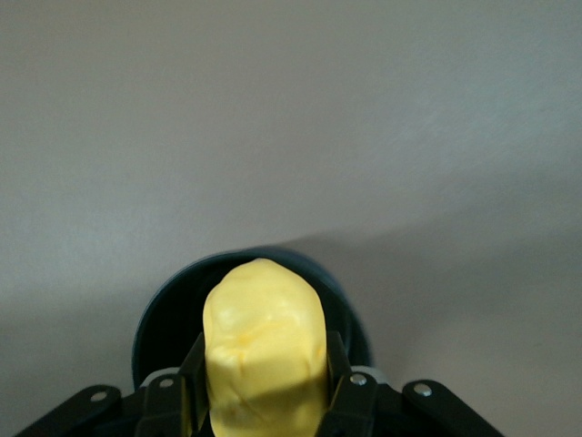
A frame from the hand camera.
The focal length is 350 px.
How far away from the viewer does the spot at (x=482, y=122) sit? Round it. 0.30 metres
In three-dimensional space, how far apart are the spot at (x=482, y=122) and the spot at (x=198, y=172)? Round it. 0.26 metres
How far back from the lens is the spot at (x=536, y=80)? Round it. 0.30 metres
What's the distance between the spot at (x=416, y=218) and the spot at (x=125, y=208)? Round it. 0.27 metres
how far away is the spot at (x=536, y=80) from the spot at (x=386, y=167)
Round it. 0.15 metres
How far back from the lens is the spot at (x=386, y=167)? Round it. 0.31 metres
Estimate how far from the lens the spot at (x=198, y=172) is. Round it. 0.33 metres
